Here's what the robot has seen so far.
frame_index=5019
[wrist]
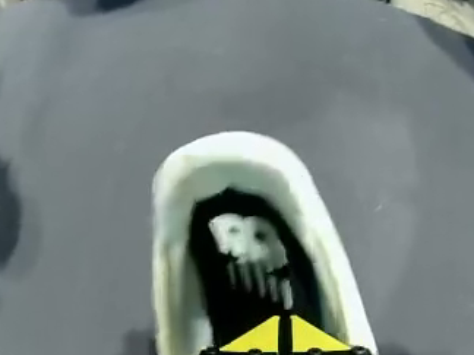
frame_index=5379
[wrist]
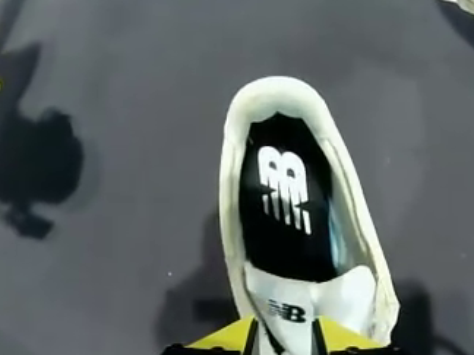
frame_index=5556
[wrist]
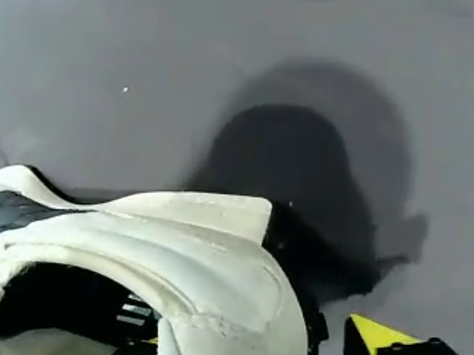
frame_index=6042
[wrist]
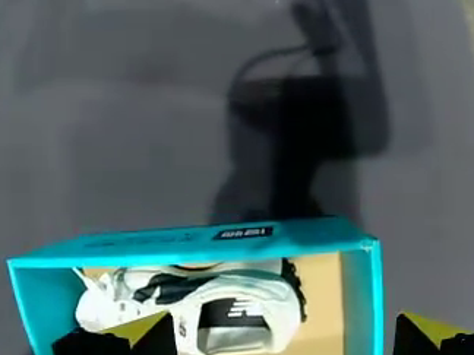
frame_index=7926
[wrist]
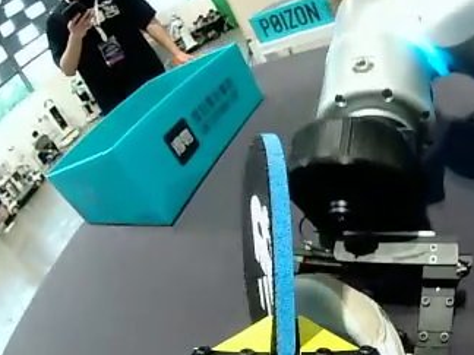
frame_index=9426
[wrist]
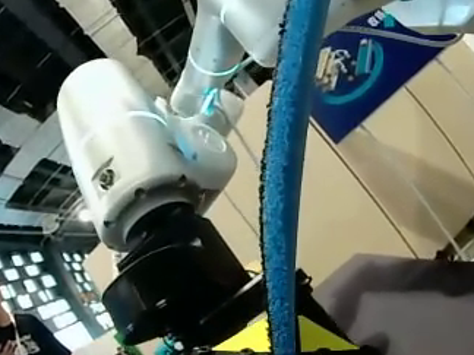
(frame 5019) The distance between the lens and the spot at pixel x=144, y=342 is 17.4cm.
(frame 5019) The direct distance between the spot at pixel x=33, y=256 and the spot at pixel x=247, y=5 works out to 29.0cm.
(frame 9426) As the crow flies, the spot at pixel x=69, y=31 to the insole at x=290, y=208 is 570.2cm.
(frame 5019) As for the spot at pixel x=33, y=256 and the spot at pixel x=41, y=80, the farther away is the spot at pixel x=41, y=80.
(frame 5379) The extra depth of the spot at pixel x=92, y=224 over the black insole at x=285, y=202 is 6.4cm.
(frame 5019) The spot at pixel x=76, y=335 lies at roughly 17.6cm from the camera.
